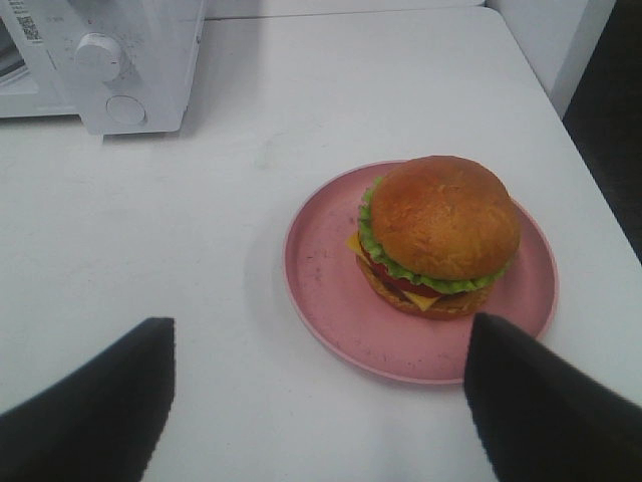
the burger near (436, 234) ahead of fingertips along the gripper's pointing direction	8 in
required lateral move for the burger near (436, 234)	right
